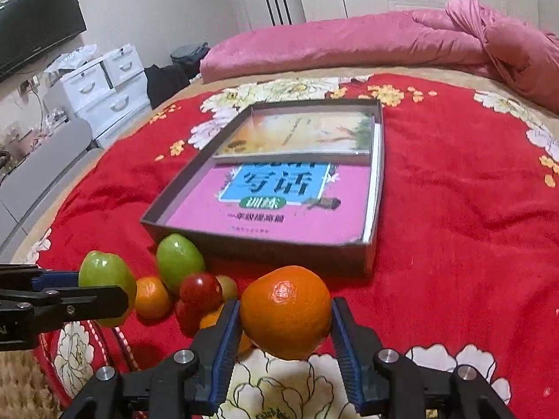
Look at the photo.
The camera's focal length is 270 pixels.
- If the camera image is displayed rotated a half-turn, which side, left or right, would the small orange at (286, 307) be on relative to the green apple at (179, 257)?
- Left.
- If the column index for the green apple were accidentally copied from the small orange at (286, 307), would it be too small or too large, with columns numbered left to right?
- Too large.
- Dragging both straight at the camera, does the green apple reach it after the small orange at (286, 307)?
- Yes.
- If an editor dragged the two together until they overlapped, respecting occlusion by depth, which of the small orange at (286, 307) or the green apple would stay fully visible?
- The small orange.
